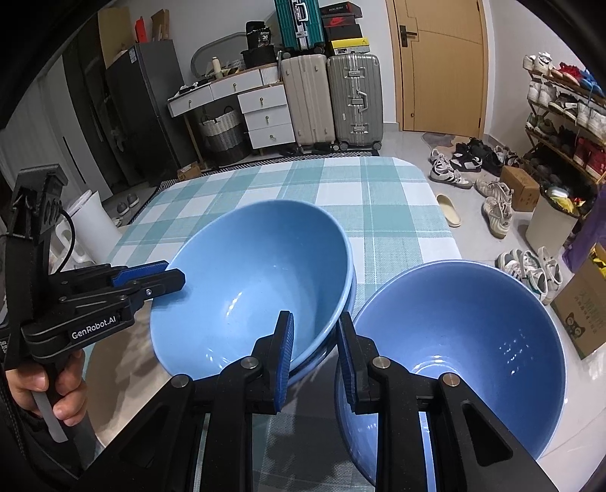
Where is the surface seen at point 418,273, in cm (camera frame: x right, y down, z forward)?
(7.4, 0.9, 15.4)

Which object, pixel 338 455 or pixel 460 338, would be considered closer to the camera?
pixel 338 455

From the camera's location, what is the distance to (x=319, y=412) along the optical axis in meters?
0.171

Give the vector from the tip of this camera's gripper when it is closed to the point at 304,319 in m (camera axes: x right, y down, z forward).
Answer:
(-0.009, 0.014, 0.068)

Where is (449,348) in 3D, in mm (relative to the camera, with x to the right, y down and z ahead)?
(120, 77, 170)

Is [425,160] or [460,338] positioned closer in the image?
[460,338]

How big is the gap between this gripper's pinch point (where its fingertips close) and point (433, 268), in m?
0.096

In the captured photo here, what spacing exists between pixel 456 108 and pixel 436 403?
2489 mm

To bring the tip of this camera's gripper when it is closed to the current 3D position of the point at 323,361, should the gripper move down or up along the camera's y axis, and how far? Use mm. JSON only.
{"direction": "down", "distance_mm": 58}

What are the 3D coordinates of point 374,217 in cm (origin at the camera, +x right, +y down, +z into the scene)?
(9.0, -6.5, 33.0)

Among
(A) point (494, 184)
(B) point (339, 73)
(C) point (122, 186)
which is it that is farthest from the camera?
(C) point (122, 186)

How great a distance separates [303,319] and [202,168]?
2114 mm

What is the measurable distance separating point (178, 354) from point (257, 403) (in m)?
0.121

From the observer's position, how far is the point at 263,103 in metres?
1.364

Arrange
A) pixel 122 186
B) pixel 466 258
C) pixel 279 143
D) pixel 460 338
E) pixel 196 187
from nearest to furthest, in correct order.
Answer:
pixel 460 338 → pixel 196 187 → pixel 466 258 → pixel 279 143 → pixel 122 186

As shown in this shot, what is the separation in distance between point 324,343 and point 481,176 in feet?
5.410

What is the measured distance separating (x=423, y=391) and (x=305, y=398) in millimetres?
146

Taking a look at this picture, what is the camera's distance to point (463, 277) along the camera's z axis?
15.2 centimetres

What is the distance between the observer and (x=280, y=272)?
0.734 ft

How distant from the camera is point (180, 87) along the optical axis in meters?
1.368

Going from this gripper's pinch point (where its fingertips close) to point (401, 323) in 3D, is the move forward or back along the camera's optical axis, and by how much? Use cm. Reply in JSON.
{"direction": "forward", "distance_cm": 3.2}

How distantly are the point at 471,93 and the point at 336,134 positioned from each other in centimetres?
148.5

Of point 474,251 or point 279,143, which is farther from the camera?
point 279,143

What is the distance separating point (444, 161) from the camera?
122.7 cm

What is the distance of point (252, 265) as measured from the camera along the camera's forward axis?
0.227 meters

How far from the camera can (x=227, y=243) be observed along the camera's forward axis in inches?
8.56

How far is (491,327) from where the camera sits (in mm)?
147
